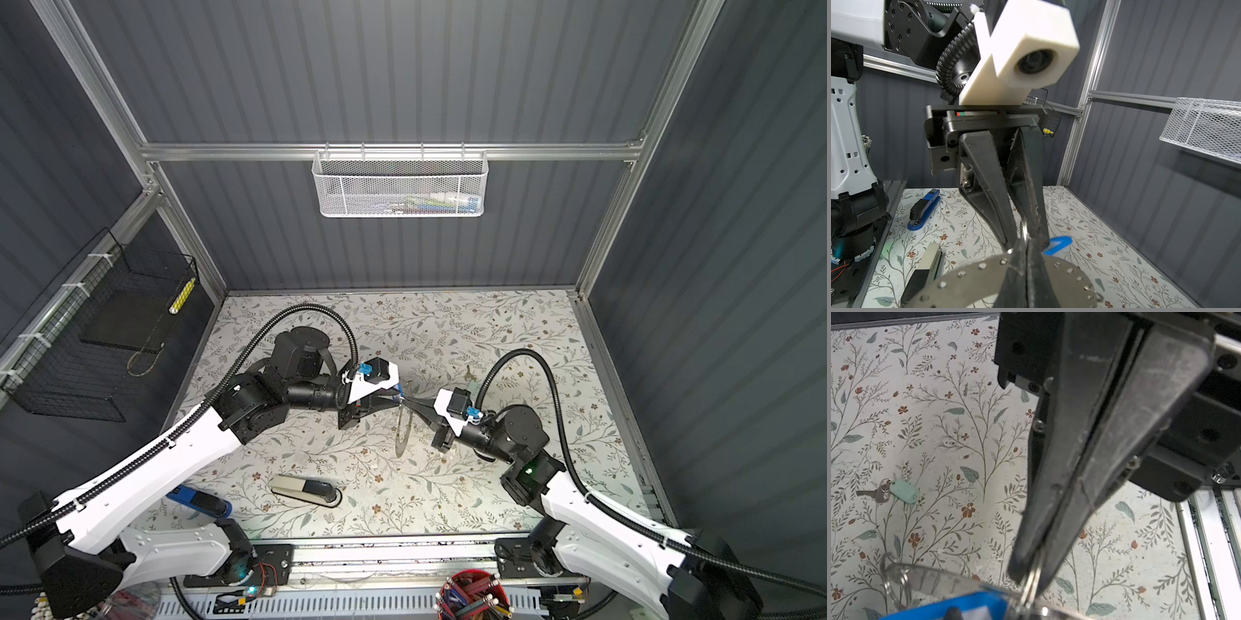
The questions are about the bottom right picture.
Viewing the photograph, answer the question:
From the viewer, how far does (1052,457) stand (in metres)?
0.092

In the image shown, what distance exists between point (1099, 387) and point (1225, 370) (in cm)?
5.4

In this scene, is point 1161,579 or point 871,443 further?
point 871,443

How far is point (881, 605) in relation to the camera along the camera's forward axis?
0.375 meters

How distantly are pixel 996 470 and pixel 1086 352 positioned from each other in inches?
14.11

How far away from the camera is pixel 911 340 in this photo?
23.25 inches

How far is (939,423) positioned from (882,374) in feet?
0.551

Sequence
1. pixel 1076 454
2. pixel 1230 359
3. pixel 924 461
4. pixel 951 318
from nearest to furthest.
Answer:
pixel 1076 454 < pixel 1230 359 < pixel 924 461 < pixel 951 318

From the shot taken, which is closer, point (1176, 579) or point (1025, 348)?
point (1025, 348)

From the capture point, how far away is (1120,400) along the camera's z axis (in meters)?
0.096

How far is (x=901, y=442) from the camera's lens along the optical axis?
0.480m

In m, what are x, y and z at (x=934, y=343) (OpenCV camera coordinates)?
(-0.190, -0.214, 0.580)

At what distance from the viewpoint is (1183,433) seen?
139mm

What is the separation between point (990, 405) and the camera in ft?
1.653

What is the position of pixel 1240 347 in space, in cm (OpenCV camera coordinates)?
(6.7, -3.7, 11.8)

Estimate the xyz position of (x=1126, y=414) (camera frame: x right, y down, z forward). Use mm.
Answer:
(24, -14, 95)

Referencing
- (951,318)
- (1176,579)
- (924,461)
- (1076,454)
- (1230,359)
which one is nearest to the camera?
(1076,454)

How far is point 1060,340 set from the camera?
10.4 cm

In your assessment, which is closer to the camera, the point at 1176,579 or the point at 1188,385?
the point at 1188,385

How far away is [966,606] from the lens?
9.3cm

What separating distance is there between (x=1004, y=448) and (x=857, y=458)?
0.225 meters

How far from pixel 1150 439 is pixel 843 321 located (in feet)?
2.747
